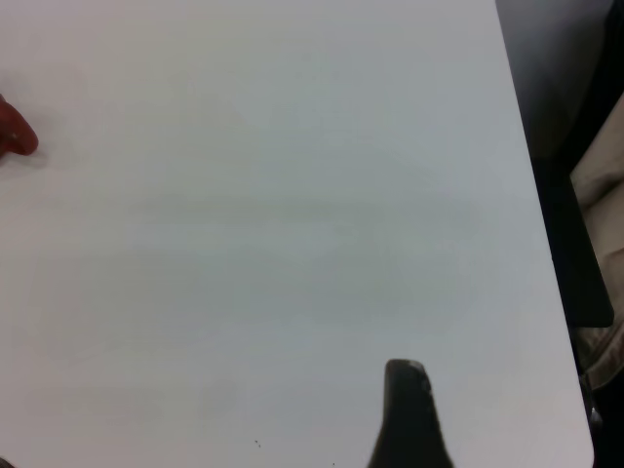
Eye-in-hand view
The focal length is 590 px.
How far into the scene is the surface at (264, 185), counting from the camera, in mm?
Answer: 557
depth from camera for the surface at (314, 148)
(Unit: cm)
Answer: 57.9
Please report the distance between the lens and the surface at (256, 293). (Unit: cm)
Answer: 50.4
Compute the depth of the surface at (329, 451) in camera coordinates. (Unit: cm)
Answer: 44.4
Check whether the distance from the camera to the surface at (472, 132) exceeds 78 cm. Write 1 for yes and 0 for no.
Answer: 0
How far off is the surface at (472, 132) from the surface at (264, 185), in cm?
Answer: 21.6
